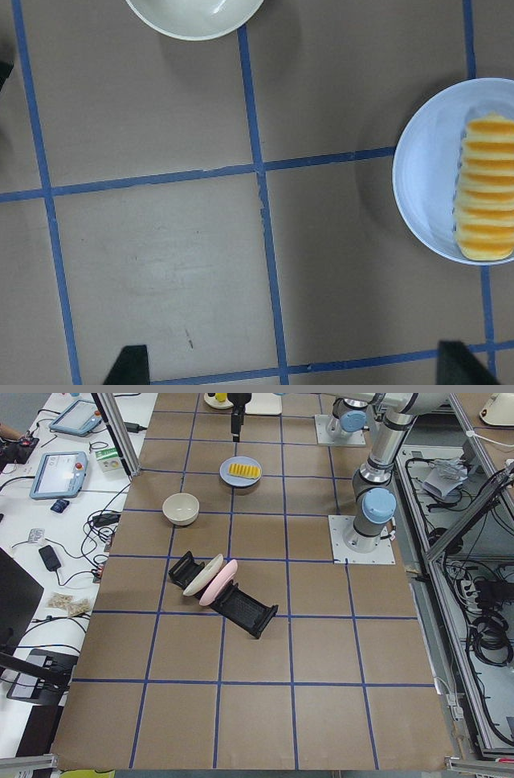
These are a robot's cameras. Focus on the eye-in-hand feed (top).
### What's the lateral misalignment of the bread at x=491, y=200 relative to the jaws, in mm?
Probably 229 mm right.

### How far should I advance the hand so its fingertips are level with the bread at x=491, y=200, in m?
Roughly 0.325 m.

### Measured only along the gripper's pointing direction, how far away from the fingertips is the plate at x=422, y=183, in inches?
14.5 in more.

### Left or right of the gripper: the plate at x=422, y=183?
Easy: right.

